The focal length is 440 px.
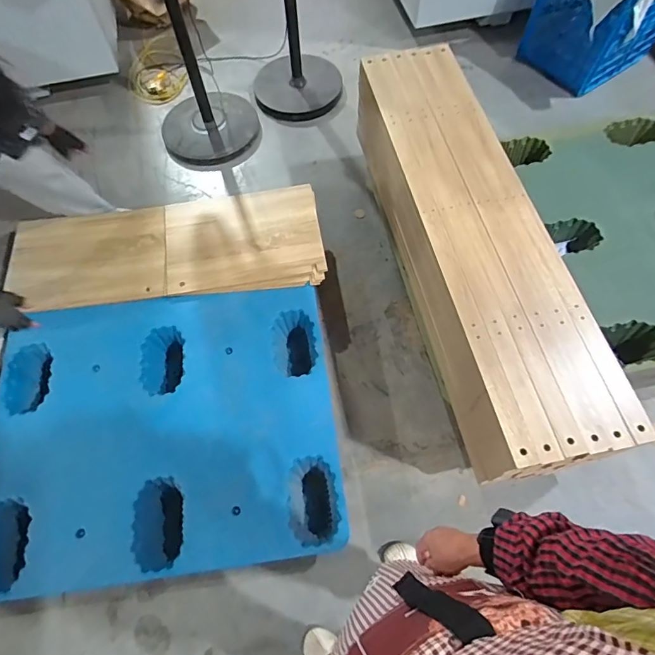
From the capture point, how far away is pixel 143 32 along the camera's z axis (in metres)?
2.085

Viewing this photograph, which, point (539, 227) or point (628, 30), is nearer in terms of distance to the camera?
point (539, 227)

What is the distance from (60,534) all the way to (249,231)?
40.49 inches

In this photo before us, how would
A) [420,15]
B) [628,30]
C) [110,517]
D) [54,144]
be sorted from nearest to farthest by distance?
[110,517] < [54,144] < [628,30] < [420,15]

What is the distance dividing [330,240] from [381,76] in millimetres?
548

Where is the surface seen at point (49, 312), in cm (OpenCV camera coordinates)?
(-88.0, -4.9, 136.3)

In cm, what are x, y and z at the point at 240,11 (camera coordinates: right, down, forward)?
(-42.3, -152.5, 210.9)

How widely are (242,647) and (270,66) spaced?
2.103m

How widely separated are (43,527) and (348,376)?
0.942 m

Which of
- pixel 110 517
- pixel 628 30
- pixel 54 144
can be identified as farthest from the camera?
pixel 628 30

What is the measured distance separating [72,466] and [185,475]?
32.8 cm

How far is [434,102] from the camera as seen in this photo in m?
1.317

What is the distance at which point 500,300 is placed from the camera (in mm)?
1047

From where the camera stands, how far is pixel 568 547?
433mm

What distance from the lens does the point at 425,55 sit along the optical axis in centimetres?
139.4

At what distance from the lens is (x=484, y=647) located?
330mm

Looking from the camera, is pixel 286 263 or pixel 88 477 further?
pixel 286 263

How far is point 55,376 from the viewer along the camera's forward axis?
51.70 inches

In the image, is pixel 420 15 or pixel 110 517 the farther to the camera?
pixel 420 15

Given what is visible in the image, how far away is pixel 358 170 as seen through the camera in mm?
1723

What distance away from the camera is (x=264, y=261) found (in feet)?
4.669

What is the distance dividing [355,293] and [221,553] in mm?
886

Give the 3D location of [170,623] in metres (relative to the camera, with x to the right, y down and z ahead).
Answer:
(-0.413, 0.779, 1.137)
